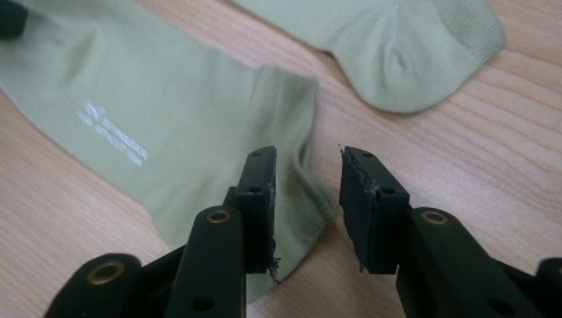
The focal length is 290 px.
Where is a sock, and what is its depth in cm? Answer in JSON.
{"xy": [161, 111], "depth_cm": 13.3}
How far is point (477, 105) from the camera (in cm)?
13.1
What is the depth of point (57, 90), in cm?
13.4
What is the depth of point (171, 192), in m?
0.11
